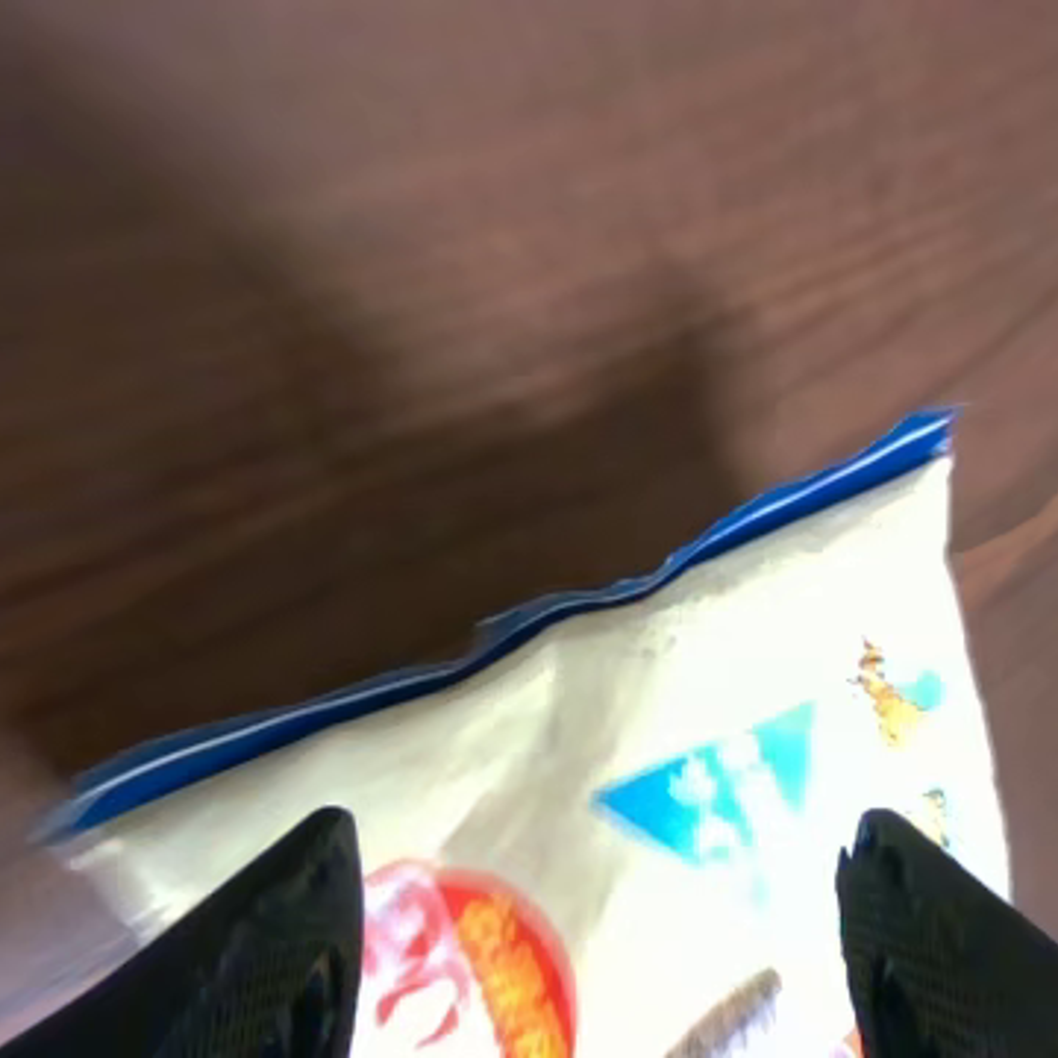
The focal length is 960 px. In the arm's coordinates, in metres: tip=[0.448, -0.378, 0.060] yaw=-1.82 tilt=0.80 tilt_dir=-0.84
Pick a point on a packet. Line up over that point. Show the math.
Packet: at (609, 780)
Where the gripper would land: (486, 837)
Gap right in the picture ≈ 0.014 m
Gap up in the picture ≈ 0.007 m
Picture right, in the arm's axes = (cos(yaw), sin(yaw)) = (cos(-1.82), sin(-1.82)) = (-0.247, -0.969)
Picture up, in the arm's axes = (-sin(yaw), cos(yaw)) = (0.969, -0.247)
Move = gap right * picture right + gap up * picture up = 0.014 * (-0.247, -0.969) + 0.007 * (0.969, -0.247) = (0.003, -0.015) m
New position = tip + move = (0.448, -0.378) + (0.003, -0.015) = (0.451, -0.393) m
Distance to move = sqrt(0.003^2 + (-0.015)^2) = 0.015 m
Lined up to begin with (within 0.02 m)? 0.015 < 0.02, so yes
